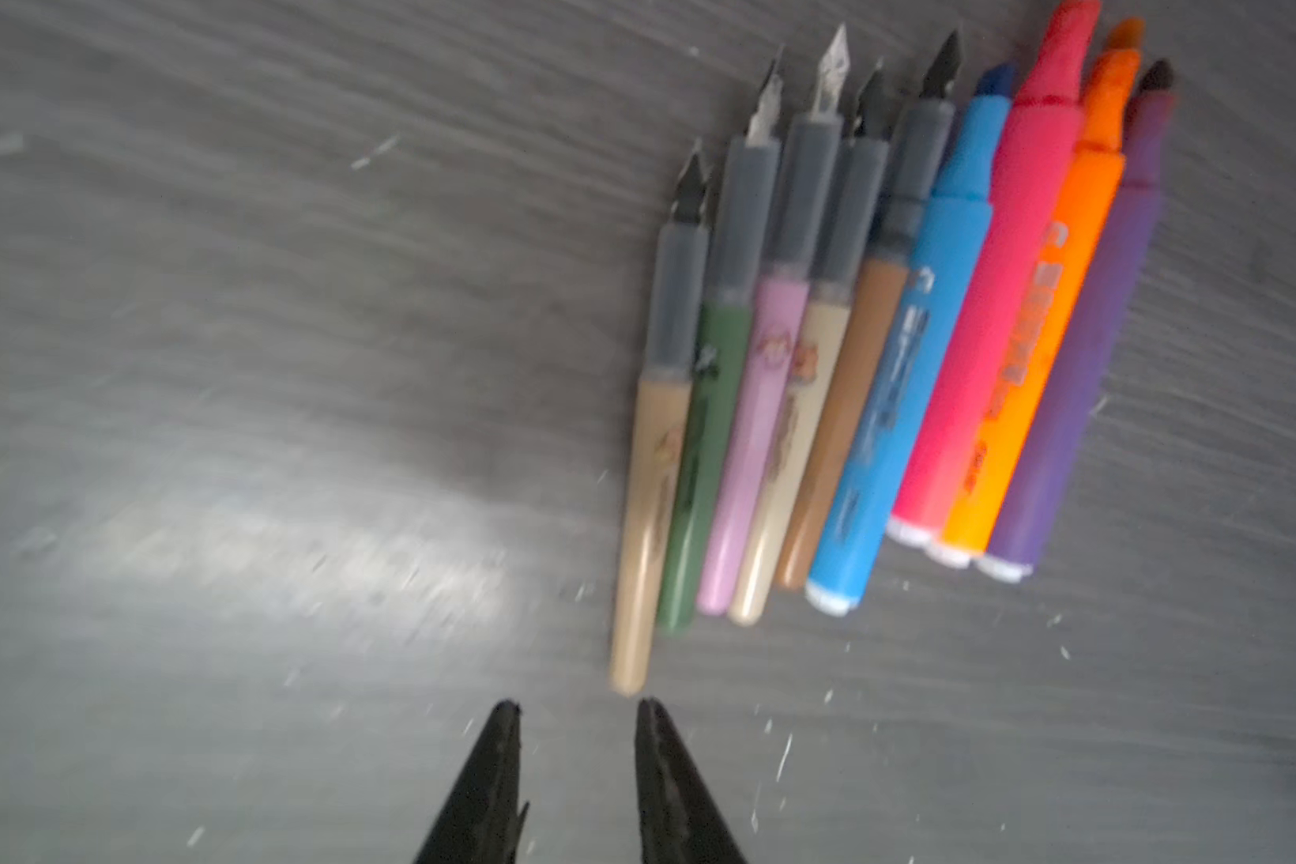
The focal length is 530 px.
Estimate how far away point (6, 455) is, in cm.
10.3
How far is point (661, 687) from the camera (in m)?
0.15
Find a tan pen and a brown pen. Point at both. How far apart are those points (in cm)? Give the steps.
Tan pen: pixel (687, 232), depth ≈ 11.2 cm
Brown pen: pixel (924, 127), depth ≈ 11.4 cm
Offset in the image plane ≈ 5.5 cm
Depth offset = 11.4 - 11.2 = 0.2 cm
Straight-line distance = sqrt(offset in the image plane^2 + depth offset^2) = sqrt(5.5^2 + 0.2^2) = 5.5 cm
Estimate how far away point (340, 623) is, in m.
0.13
